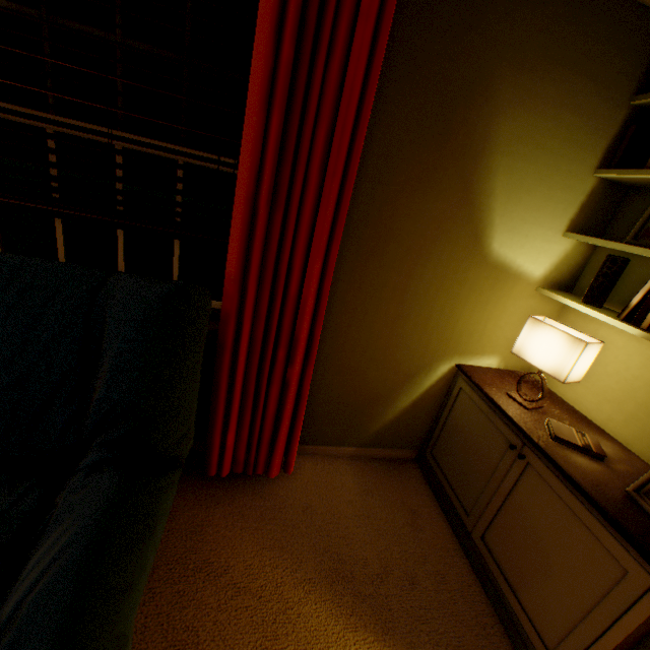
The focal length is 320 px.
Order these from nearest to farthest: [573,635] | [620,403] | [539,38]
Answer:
1. [573,635]
2. [539,38]
3. [620,403]

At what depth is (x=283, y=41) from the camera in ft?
3.36

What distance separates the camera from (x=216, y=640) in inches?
46.3

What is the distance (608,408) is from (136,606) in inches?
80.0

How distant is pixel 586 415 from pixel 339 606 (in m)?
1.52

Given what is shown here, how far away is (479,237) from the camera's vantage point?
5.35ft

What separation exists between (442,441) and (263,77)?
2.03 metres

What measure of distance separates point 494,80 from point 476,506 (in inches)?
77.8

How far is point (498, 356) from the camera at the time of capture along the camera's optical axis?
1989mm

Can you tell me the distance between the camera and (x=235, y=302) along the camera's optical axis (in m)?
1.33

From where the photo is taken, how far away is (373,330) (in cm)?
176

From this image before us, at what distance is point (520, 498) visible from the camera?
145cm

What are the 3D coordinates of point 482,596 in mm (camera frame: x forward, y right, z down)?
(1522, 740, 1273)

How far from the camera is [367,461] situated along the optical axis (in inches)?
83.9

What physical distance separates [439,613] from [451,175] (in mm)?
1943

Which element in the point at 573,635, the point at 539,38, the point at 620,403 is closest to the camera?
the point at 573,635

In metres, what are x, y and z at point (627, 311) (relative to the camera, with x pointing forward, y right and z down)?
(1.41, 1.31, -0.06)

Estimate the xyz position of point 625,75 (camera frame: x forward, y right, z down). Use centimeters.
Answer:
(142, 131, -109)

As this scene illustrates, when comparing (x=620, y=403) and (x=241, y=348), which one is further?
(x=620, y=403)

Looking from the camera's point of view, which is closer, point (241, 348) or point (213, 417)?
point (241, 348)

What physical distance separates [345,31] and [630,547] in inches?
74.6

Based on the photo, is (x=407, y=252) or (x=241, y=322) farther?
(x=407, y=252)

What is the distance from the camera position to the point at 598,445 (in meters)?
1.42
